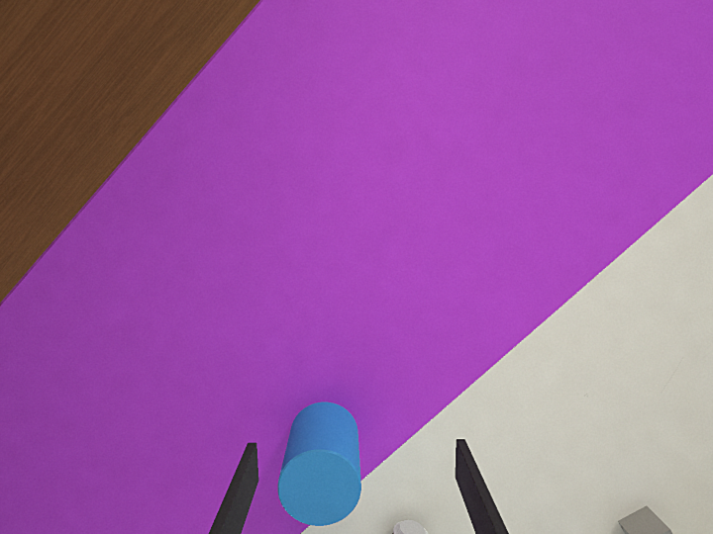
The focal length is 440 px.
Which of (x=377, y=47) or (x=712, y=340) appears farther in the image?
(x=712, y=340)

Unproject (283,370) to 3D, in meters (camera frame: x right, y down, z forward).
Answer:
(-0.040, 0.057, 0.238)

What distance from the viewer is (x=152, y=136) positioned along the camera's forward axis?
21.9cm

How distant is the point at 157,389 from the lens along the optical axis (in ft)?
0.780

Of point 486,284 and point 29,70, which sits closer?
point 486,284

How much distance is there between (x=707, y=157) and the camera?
0.229m

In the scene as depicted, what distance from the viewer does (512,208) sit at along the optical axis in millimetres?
229

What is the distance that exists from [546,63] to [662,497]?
0.836 ft

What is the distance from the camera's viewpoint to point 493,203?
22.9 centimetres

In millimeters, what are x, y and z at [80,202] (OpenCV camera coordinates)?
(-362, -85, 571)

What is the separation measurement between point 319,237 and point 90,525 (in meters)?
0.211

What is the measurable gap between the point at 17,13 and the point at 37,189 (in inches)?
8.82

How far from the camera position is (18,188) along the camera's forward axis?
17.54 inches

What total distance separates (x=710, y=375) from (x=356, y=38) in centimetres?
26.7

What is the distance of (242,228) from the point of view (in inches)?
8.94

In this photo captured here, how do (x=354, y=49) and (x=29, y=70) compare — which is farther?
(x=29, y=70)

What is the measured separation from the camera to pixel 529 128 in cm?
22.4

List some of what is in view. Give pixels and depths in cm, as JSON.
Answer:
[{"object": "cylinder", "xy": [321, 466], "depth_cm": 19.4}]
